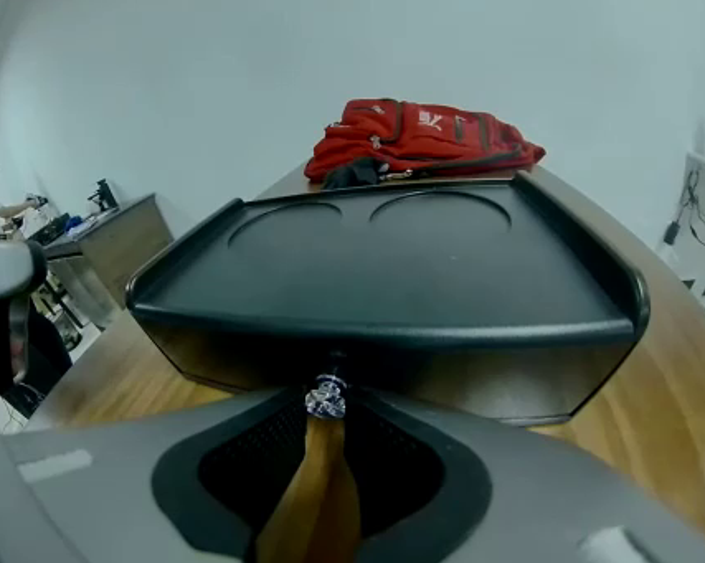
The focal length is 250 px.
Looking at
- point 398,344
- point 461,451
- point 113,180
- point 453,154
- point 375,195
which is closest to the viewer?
point 461,451

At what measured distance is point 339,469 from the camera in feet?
0.373

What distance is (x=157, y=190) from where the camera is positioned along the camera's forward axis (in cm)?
102.8

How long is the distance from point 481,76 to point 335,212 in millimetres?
782

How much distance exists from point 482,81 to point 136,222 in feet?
5.114

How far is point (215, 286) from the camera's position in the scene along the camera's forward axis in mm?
129

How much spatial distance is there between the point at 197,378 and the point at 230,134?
0.981 m

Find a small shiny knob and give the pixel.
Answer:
(324, 397)

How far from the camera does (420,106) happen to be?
501mm

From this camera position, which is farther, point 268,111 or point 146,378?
point 268,111

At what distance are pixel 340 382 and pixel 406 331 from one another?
0.045 meters

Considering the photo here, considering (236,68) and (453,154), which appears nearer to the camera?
(453,154)

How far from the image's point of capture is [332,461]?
118 millimetres

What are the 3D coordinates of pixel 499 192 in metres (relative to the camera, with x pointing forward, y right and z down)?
(0.158, 0.104, -0.061)

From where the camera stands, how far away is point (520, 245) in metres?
0.111

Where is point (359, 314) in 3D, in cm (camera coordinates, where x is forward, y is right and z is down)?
(11.0, 0.3, 1.5)

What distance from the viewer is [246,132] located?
79.4 cm

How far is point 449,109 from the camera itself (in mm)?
494
